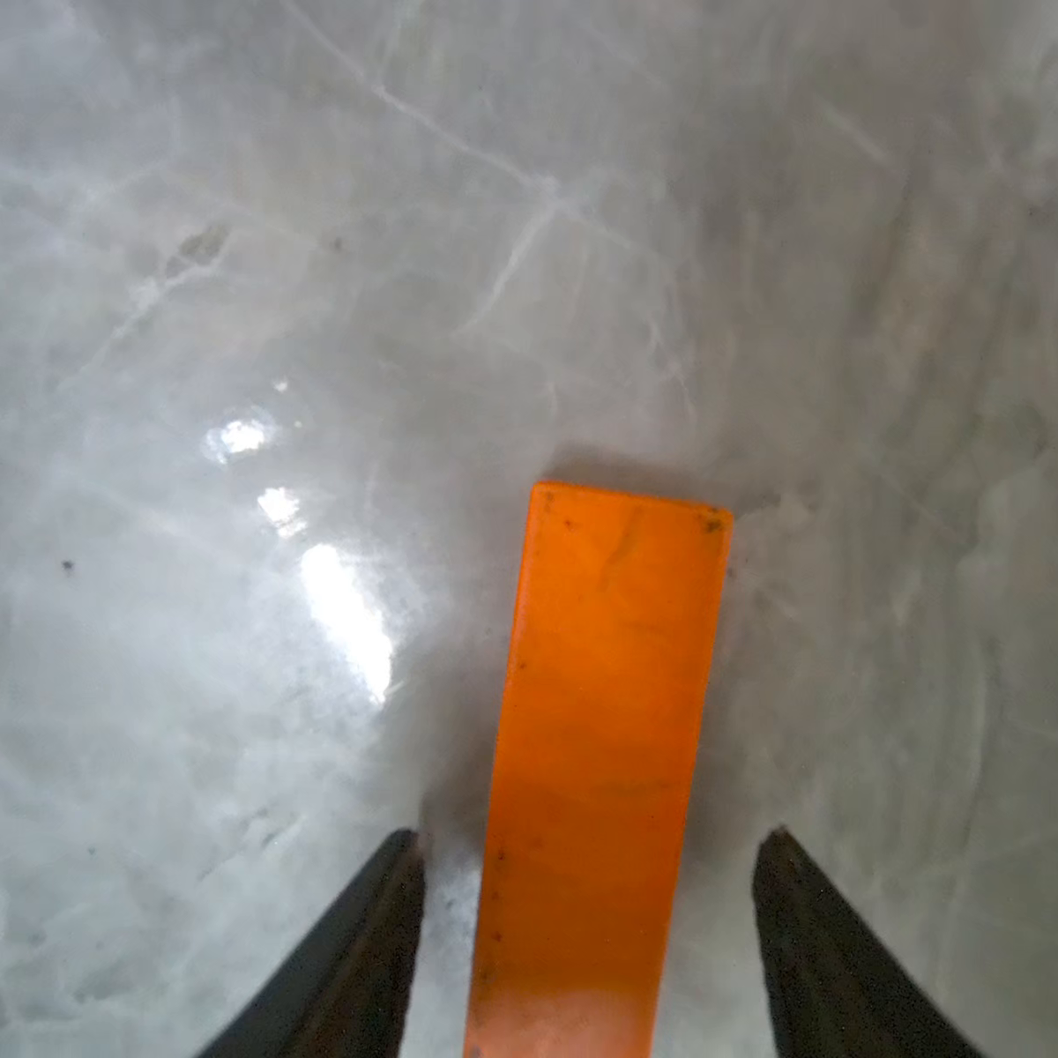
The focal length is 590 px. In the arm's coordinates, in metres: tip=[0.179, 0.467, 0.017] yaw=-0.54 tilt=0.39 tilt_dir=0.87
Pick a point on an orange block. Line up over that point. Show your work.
Orange block: pixel (604, 733)
Spot straight below the gripper: (589, 865)
Error right in the image: about 0.002 m
Error up in the image: about 0.024 m
Image right, in the arm's axes = (cos(yaw), sin(yaw)) = (cos(-0.54), sin(-0.54)) = (0.858, -0.514)
Image up, in the arm's axes = (-sin(yaw), cos(yaw)) = (0.514, 0.858)
Move = error right * image right + error up * image up = 0.002 * (0.858, -0.514) + 0.024 * (0.514, 0.858) = (0.014, 0.020) m
New position = tip + move = (0.179, 0.467) + (0.014, 0.020) = (0.193, 0.487) m
Distance to move = sqrt(0.014^2 + 0.020^2) = 0.024 m
Lined up to begin with (within 0.02 m)? 0.024 >= 0.02, so no
